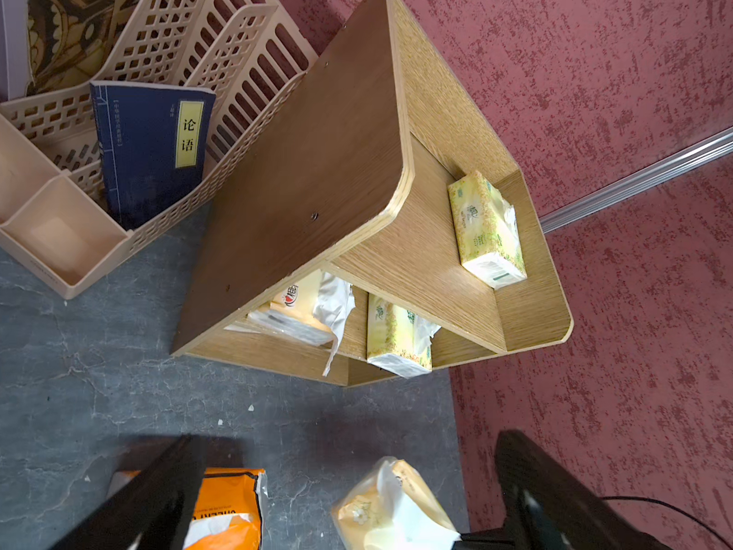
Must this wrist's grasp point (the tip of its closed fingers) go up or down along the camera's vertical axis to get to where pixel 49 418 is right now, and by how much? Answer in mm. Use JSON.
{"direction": "down", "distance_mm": 91}

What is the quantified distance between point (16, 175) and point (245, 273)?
29.2 cm

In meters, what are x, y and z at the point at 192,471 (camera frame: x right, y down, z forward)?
(-0.050, 0.053, 0.087)

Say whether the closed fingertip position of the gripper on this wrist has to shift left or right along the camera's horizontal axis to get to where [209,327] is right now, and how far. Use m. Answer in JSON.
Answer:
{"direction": "left", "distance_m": 0.165}

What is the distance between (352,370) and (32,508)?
1.430 feet

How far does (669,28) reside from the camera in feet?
1.698

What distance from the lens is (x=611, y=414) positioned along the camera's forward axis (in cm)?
69.3

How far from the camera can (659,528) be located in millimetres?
598

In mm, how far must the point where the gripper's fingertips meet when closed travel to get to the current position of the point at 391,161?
146

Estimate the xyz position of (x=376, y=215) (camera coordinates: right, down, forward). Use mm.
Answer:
(5, -32, 178)

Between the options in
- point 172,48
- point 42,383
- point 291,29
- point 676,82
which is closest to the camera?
point 42,383

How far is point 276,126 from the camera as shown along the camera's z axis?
1.261 ft

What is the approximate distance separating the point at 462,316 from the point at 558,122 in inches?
21.41

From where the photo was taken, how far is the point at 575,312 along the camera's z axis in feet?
2.637

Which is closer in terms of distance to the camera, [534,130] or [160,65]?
[160,65]

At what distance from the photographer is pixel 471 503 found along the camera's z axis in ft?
2.654

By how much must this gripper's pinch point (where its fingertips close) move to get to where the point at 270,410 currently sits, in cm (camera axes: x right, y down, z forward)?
(-14.8, 15.2, 38.8)

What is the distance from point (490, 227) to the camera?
38.1cm

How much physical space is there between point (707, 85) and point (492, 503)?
0.927m

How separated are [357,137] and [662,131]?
2.650ft

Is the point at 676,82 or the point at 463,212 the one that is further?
the point at 676,82

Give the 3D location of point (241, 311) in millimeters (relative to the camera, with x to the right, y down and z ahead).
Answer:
(-119, 32, 286)

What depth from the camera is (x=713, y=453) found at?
584 mm

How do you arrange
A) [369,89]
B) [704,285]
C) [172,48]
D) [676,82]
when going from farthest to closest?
[704,285] → [676,82] → [172,48] → [369,89]

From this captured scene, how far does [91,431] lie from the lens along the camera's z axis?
326 mm

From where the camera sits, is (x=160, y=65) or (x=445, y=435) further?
(x=445, y=435)

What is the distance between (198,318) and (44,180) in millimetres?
214
